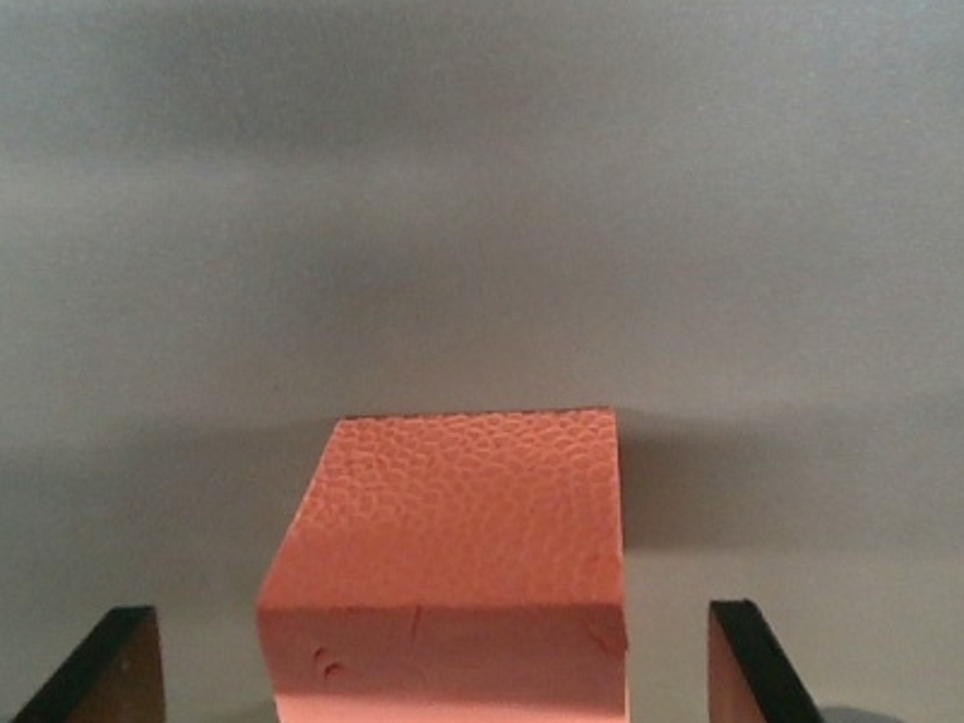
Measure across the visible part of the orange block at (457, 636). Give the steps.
Physical span ≈ 5.8 cm
Edges: (261, 645), (626, 629)
Apparent span = √((626 - 261)² + (645 - 629)²) = 365 px
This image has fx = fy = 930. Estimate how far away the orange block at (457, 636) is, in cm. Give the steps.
Distance = focal length · physical span / apparent span = 930 · 5.8 / 365 = 14.8 cm
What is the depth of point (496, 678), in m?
0.146
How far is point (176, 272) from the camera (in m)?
0.190
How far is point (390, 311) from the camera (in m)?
0.189
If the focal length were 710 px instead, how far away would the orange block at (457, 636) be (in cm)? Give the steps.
Distance = focal length · physical span / apparent span = 710 · 5.8 / 365 = 11.3 cm
